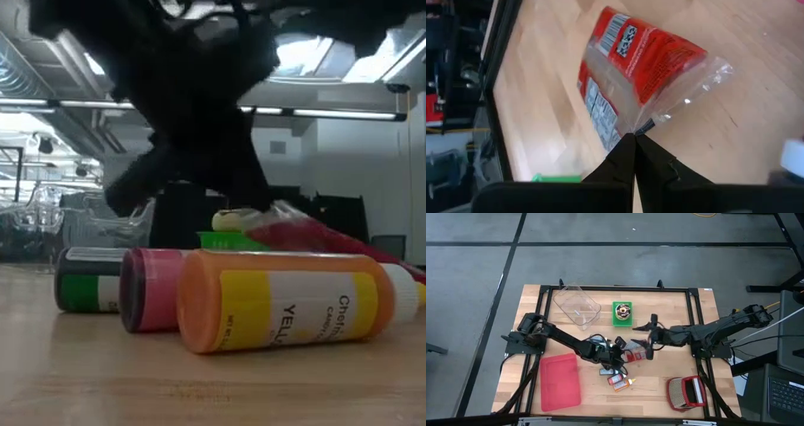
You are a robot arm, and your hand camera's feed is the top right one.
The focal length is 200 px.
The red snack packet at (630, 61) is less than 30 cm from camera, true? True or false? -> True
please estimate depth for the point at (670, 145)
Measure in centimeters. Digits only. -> 17.4
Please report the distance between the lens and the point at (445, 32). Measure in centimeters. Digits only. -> 171.2
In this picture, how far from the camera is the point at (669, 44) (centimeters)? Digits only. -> 14.9
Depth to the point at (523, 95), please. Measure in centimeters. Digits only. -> 40.4
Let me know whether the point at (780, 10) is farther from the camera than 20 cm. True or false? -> False
